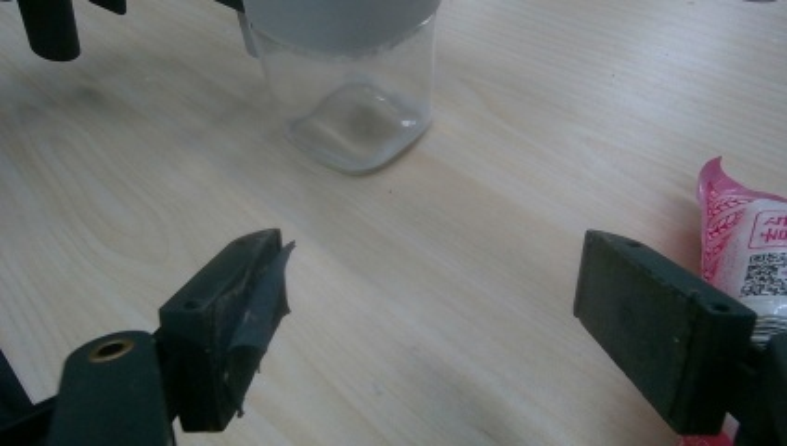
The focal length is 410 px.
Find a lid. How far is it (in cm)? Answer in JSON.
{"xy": [340, 26], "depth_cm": 14.8}
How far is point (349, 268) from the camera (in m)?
0.175
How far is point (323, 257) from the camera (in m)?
0.179
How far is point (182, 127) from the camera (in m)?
0.235
